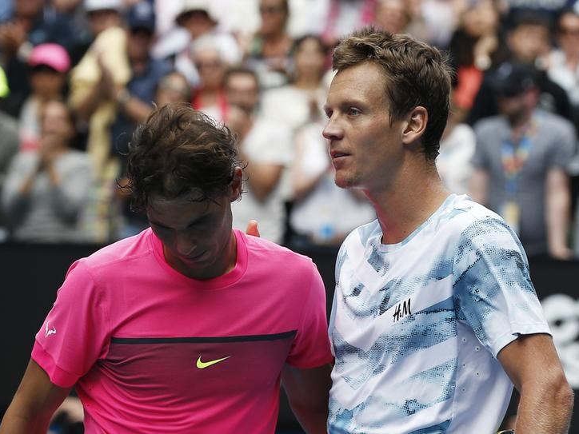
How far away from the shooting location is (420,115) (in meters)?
6.18

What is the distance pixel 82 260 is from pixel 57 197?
8.49 meters

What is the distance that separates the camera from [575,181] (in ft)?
49.3

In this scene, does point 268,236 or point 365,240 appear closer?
point 365,240

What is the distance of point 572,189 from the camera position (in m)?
15.1

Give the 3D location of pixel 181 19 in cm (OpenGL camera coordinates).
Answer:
(-96, 176, -1822)

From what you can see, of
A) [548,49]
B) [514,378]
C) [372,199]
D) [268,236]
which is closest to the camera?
[514,378]

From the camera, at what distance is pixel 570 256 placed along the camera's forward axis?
1451 centimetres

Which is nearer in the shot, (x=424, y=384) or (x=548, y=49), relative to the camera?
(x=424, y=384)

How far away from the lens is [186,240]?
5.97 meters

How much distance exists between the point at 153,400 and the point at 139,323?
25 cm

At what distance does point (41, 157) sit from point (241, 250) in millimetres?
8347

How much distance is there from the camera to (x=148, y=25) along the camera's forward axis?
1778 cm

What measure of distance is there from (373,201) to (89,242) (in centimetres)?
771

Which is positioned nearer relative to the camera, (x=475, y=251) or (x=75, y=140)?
(x=475, y=251)

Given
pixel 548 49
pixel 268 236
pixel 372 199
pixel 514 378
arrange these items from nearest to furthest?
pixel 514 378 → pixel 372 199 → pixel 268 236 → pixel 548 49

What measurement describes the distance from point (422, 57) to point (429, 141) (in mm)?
259

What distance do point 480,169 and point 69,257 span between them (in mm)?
3104

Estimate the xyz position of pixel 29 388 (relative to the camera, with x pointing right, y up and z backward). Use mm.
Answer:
(-797, -527, -6273)

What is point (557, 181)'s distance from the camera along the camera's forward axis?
47.4 feet

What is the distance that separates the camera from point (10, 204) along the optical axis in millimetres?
14875

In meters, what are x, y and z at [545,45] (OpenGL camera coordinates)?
(2.09, 1.41, -16.75)

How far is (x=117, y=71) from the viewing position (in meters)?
17.6
